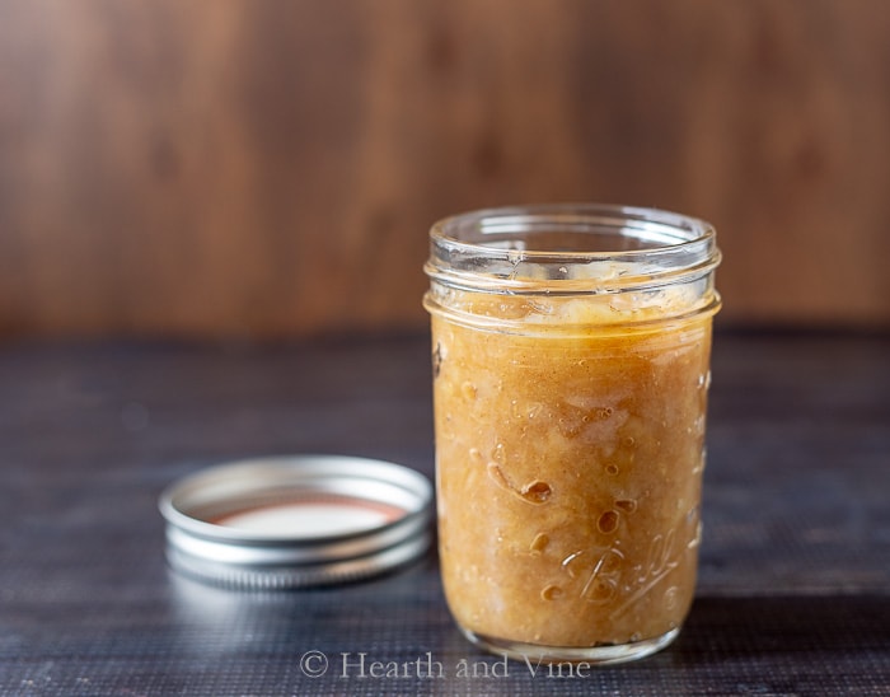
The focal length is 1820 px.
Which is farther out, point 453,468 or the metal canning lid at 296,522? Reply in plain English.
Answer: The metal canning lid at 296,522 is farther.
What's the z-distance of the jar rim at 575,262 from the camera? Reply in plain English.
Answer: The jar rim at 575,262 sits about 0.402 metres away.
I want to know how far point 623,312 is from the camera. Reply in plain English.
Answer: That's 0.403 metres.
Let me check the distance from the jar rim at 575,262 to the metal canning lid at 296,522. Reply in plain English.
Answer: Looks like 0.141 metres.
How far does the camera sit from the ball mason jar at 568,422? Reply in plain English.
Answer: The depth is 0.404 metres.
